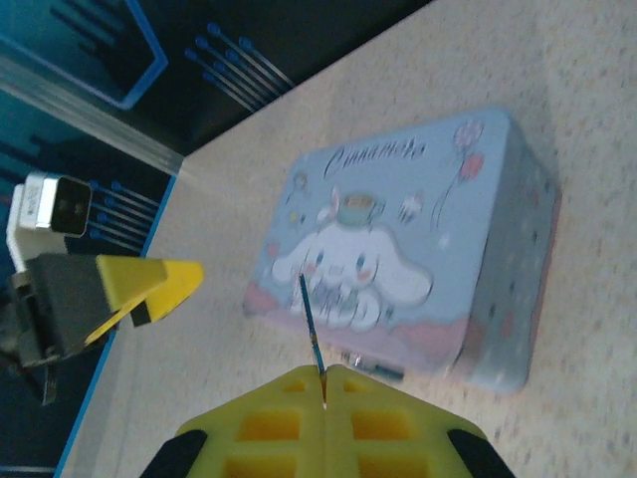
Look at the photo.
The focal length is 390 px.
> So how far away from us is the spot at [582, 62] in this picture?
a) 0.128m
b) 0.460m
c) 0.871m
d) 0.243m
d
> Which is the closer of the two, the shut tin at [418, 229] or the spot at [29, 21]?
a) the shut tin at [418, 229]
b) the spot at [29, 21]
a
> Check: the spot at [608, 348] nearer than 0.1m to camera?
a) No
b) Yes
a
> How long would a straight line from the shut tin at [418, 229] to the spot at [200, 31] be?
a) 0.733m
b) 0.485m
b
